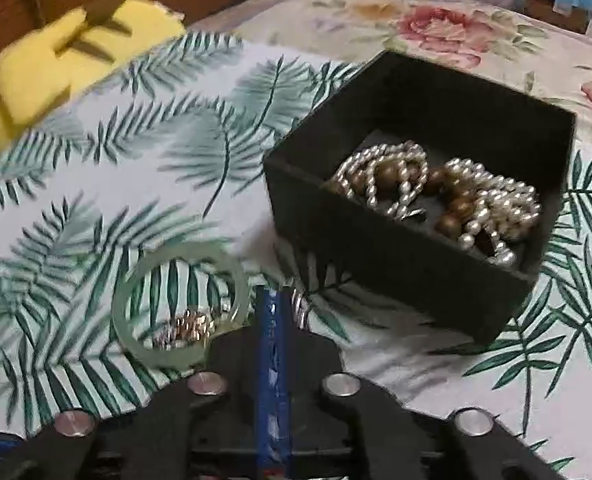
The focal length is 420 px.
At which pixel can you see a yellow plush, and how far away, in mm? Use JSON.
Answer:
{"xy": [68, 70], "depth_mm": 553}

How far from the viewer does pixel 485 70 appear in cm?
85.4

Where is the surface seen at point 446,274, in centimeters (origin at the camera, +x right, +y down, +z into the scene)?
(6.0, 1.5, 16.3)

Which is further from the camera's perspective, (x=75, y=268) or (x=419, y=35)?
(x=419, y=35)

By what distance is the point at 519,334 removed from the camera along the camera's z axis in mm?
181

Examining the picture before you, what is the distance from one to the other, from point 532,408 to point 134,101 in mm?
361

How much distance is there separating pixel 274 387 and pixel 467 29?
1180mm

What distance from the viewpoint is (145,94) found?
13.38 inches

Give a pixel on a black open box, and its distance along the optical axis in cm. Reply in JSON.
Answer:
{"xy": [412, 241], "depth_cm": 16.1}

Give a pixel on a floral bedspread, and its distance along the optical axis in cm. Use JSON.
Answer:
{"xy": [447, 22], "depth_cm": 101.2}

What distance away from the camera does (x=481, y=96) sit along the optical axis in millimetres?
223

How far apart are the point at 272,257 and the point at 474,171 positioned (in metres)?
0.132

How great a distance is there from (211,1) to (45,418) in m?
1.237

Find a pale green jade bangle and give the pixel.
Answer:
[176, 313]

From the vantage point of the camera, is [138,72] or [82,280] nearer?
[82,280]

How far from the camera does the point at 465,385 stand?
171 millimetres

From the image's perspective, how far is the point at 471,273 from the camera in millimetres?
152

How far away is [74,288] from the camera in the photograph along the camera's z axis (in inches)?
8.53

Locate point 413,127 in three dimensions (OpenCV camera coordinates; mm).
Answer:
(78, -72, 262)

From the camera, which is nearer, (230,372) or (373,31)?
(230,372)

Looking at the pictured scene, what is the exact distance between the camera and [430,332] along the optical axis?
0.189 m
